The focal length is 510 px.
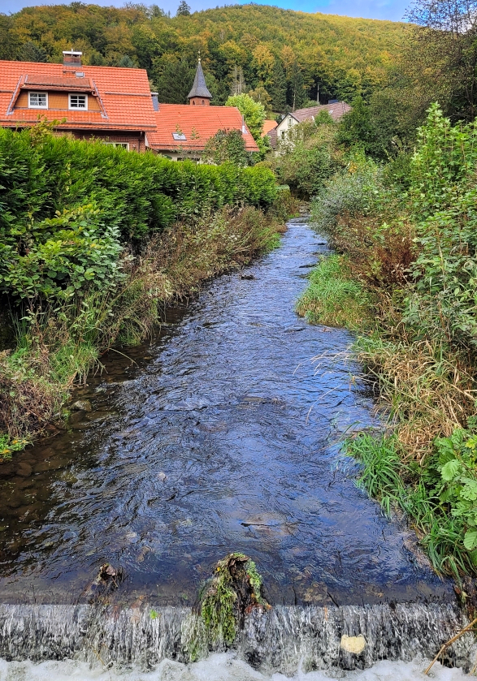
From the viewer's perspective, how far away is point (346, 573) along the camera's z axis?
11.8 ft

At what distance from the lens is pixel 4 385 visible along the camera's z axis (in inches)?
199

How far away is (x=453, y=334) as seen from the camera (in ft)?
16.4

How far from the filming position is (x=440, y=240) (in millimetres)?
5329

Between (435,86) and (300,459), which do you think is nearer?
(300,459)

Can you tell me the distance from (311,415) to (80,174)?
4.71 meters

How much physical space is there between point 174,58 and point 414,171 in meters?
77.7

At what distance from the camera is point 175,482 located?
15.0ft

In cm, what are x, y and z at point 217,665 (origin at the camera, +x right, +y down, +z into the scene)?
(-13, 199, 317)

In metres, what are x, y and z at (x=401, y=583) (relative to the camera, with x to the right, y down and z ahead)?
(1.11, 1.65, 3.49)

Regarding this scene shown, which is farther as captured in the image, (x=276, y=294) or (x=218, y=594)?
(x=276, y=294)

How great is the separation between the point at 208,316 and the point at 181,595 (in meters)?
6.58

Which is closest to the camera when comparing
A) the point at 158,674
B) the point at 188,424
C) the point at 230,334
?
the point at 158,674

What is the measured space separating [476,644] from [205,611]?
1.69 meters

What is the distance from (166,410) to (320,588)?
2.91 metres

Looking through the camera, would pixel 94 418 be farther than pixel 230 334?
No

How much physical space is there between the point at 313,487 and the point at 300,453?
545 mm

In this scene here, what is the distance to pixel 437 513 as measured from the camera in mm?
4024

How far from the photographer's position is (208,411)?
587 cm

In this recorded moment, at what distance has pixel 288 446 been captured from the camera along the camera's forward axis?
5171mm

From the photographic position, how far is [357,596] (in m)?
3.39

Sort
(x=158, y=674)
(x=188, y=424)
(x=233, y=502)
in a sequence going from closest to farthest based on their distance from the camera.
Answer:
(x=158, y=674)
(x=233, y=502)
(x=188, y=424)

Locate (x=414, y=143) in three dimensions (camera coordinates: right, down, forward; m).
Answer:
(6.00, -6.72, 17.21)
